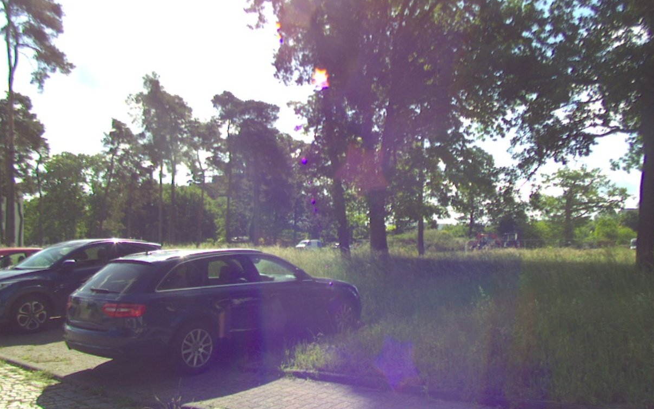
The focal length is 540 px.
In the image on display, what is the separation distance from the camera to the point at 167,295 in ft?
19.7

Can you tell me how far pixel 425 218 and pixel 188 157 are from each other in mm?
41013

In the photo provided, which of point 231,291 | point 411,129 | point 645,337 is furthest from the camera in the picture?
point 411,129

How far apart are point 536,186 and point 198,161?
5502 centimetres

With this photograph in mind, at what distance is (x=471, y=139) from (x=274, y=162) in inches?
1393

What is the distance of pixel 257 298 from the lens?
22.5 feet

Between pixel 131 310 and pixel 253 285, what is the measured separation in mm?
1699

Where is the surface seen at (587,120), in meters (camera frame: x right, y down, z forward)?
(10.27, -3.18, 21.73)

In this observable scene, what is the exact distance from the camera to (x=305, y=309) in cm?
760

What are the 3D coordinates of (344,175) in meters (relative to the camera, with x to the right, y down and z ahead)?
(0.94, -1.49, 29.17)

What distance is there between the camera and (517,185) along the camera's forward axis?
20.3 metres

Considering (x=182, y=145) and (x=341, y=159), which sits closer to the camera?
(x=341, y=159)

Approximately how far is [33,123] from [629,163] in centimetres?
6003

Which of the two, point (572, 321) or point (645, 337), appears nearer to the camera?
point (645, 337)

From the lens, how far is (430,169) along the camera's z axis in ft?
108

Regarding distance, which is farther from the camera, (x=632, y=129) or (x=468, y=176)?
(x=468, y=176)

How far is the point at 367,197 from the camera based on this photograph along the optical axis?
116 feet

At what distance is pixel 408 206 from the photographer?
36.9m

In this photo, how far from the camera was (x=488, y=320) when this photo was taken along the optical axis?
7.01 meters

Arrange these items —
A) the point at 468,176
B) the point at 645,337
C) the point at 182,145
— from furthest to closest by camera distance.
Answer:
the point at 182,145 > the point at 468,176 > the point at 645,337

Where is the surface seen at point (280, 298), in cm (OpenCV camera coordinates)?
(-63, 124, 723)

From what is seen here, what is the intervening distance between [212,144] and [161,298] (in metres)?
66.3

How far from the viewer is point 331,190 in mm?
28256
